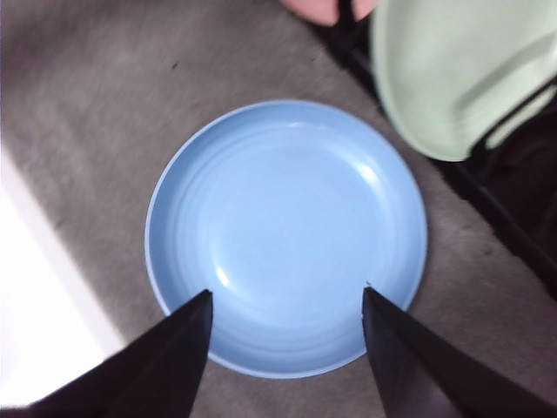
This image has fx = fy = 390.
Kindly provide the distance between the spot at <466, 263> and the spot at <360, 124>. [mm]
133
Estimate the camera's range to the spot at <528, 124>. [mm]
299
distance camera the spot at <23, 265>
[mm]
299
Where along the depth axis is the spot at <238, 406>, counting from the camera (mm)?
273
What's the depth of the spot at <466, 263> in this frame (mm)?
300
